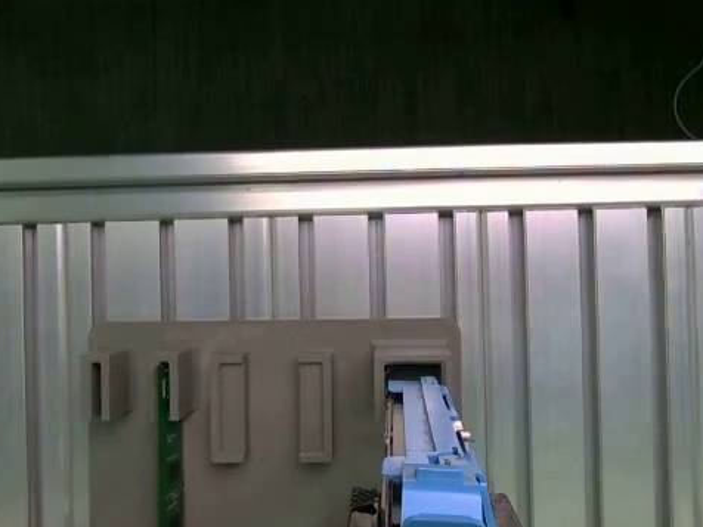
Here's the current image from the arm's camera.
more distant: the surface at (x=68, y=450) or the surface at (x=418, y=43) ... the surface at (x=418, y=43)
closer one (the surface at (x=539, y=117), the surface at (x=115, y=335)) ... the surface at (x=115, y=335)
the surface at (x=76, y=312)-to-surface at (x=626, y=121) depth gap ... 0.78 m
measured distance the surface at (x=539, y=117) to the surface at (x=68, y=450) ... 1.04 m
